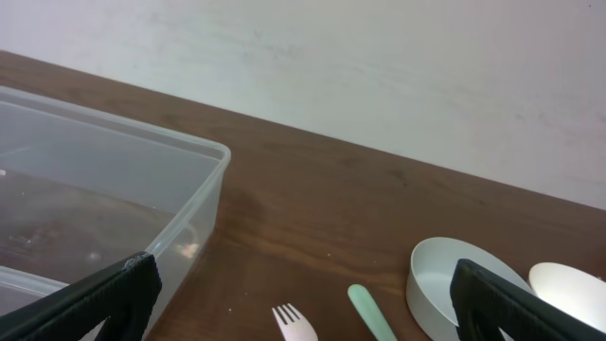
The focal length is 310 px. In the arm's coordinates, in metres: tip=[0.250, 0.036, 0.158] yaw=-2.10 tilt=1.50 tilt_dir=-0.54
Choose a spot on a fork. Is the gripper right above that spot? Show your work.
Fork: at (295, 326)
Where the gripper would land: below the image
Gap right in the image ≈ 0.019 m
Gap up in the image ≈ 0.096 m
Image right, in the arm's axes = (cos(yaw), sin(yaw)) = (cos(-2.10), sin(-2.10)) = (-0.505, -0.863)
Image up, in the arm's axes = (-sin(yaw), cos(yaw)) = (0.863, -0.505)
Move = gap right × image right + gap up × image up = 0.019 × (-0.505, -0.863) + 0.096 × (0.863, -0.505) = (0.073, -0.065) m
Target = tip + move = (0.250, 0.036) + (0.073, -0.065) = (0.323, -0.029) m
Length of the move = √(0.073² + (-0.065)²) = 0.098 m
Lined up (within 0.02 m)? 0.098 ≥ 0.02, so no
